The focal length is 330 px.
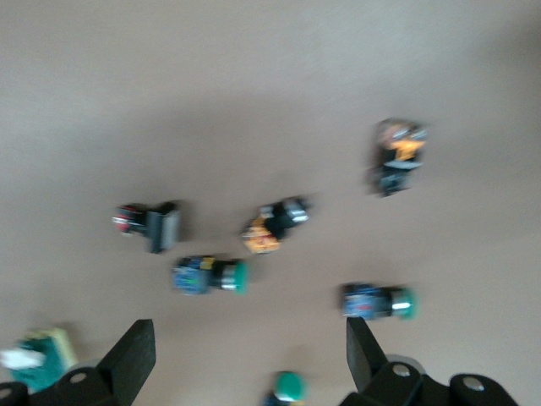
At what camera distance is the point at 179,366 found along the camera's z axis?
443mm

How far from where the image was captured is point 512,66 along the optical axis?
0.315 metres

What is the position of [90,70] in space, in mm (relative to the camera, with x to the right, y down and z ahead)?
(-177, -130, 316)

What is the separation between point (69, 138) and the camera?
0.338 metres

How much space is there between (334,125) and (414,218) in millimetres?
142

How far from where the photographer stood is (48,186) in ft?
1.167

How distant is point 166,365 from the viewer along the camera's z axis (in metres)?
0.442

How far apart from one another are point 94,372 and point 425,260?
370mm

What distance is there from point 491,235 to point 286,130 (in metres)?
0.269

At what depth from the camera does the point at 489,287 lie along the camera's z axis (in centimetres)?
40.1

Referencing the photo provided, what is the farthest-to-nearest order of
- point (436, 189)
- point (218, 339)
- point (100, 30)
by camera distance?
point (218, 339) > point (436, 189) > point (100, 30)

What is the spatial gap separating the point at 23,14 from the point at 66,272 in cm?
27.5

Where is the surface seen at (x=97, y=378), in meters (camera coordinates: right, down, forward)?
(-0.056, 0.056, 0.103)

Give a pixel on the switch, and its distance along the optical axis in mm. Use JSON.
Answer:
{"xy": [38, 355], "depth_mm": 386}

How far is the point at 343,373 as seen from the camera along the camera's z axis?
0.448 metres

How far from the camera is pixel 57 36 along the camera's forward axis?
30.6 centimetres

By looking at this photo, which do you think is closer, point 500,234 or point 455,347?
point 500,234

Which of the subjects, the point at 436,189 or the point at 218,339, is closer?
the point at 436,189
